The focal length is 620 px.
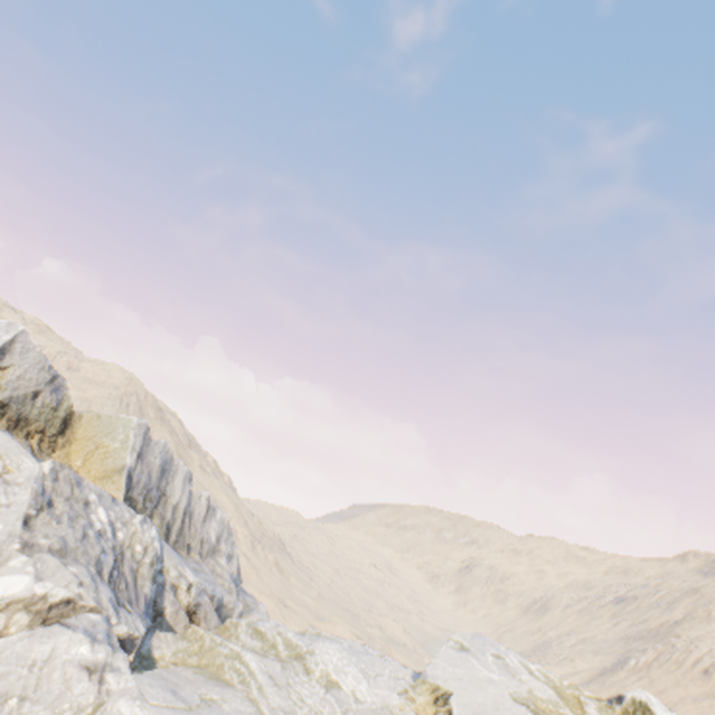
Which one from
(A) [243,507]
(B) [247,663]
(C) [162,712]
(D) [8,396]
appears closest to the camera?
(C) [162,712]

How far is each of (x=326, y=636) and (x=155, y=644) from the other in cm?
541

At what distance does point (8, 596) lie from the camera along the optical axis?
42.6ft

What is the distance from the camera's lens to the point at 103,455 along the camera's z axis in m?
26.2

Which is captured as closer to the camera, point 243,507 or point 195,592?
point 195,592

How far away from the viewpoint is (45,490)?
16.5 m

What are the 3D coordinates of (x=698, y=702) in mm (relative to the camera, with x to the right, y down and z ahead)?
(31652, 31111, 64532)

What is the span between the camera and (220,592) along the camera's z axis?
2609 centimetres

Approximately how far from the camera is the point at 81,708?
11.3 m

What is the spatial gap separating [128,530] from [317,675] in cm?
724

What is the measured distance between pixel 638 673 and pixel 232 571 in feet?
191

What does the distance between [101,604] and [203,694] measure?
3537 mm

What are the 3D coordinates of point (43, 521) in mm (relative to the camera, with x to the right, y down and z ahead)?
(-7759, 3839, 15848)

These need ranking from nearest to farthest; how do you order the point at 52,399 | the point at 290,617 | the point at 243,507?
the point at 52,399, the point at 290,617, the point at 243,507

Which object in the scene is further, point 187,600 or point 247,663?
point 187,600

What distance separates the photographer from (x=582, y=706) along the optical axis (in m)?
17.8

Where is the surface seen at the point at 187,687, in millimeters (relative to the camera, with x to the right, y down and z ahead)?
(-4347, 8095, 17145)

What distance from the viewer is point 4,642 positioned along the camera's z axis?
12.1 meters

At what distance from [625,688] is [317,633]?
61.8 metres

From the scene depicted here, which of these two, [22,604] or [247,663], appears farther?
[247,663]

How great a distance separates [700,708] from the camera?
63.4 m

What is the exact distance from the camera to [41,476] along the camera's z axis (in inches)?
654

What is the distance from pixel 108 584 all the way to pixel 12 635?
361 centimetres
